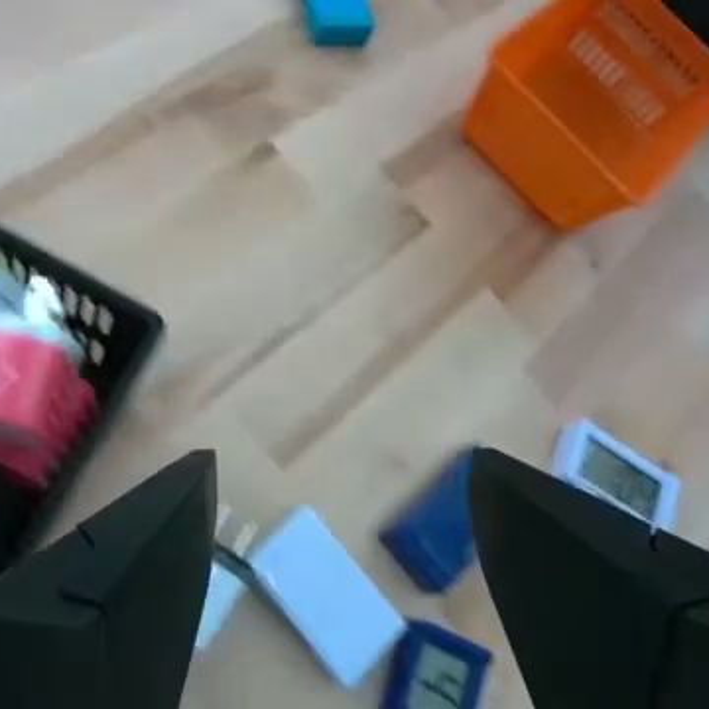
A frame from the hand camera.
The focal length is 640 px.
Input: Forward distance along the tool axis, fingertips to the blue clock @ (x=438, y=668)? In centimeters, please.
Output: 9.9cm
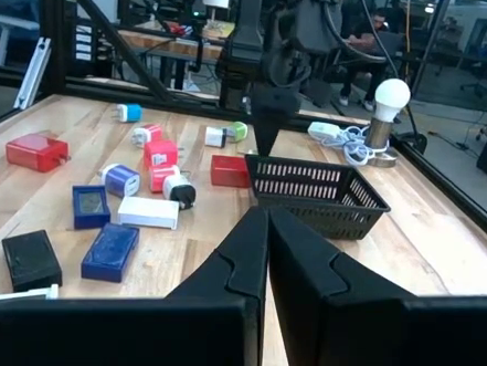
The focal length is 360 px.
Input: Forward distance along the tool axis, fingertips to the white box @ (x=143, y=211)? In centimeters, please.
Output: 24.4cm
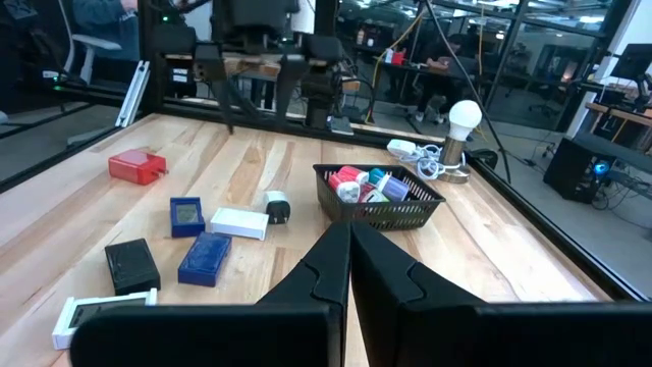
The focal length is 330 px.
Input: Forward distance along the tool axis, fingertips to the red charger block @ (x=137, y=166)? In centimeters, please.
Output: 32.1cm
